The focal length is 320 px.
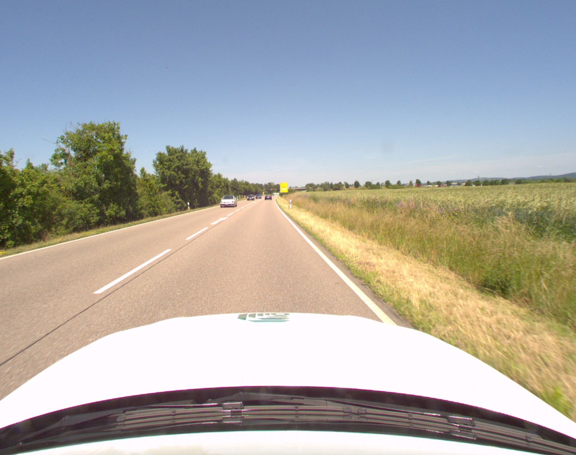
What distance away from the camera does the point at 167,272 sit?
617 cm

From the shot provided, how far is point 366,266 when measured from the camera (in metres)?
6.63

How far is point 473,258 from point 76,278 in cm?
779

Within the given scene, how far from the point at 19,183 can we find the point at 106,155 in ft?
21.1

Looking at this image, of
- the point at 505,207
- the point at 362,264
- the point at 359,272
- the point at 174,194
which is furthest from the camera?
the point at 174,194

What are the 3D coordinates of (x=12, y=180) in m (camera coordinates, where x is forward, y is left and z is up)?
(10.63, 10.06, 1.67)

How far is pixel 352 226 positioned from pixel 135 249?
923 centimetres

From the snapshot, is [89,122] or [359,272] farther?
[89,122]

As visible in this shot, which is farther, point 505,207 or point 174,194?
point 174,194

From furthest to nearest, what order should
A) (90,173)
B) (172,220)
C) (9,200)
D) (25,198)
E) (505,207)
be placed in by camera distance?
(172,220), (90,173), (25,198), (9,200), (505,207)

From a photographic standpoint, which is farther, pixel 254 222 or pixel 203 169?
pixel 203 169

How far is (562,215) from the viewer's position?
27.4ft

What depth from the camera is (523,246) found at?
642cm

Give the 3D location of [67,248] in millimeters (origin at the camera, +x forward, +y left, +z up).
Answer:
(9030, 6562, -630)

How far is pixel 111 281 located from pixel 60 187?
13.4 meters

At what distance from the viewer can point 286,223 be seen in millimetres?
16504

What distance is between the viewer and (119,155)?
1787cm

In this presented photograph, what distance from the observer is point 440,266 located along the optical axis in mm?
7602

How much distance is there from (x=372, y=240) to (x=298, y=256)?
4.54m

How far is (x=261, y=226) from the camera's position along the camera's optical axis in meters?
14.9

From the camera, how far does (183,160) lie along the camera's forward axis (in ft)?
107

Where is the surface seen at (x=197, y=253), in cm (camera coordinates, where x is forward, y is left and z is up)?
(814, 237, -66)

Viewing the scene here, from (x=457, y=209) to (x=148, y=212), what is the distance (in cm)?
2063
